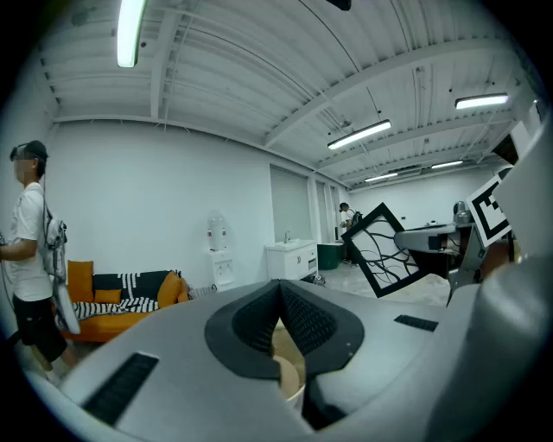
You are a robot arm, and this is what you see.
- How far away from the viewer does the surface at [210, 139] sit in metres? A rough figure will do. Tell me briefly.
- About 1.9 metres.
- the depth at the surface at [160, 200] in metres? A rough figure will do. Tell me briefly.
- Roughly 1.4 metres.
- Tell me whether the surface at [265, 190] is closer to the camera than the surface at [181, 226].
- No.
